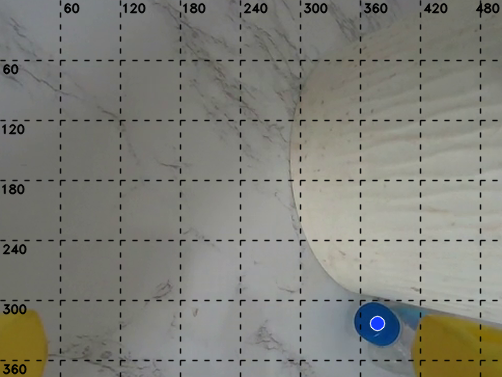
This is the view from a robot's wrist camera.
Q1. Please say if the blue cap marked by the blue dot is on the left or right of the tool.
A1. right

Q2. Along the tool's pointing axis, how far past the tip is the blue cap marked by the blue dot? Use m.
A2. 0.160

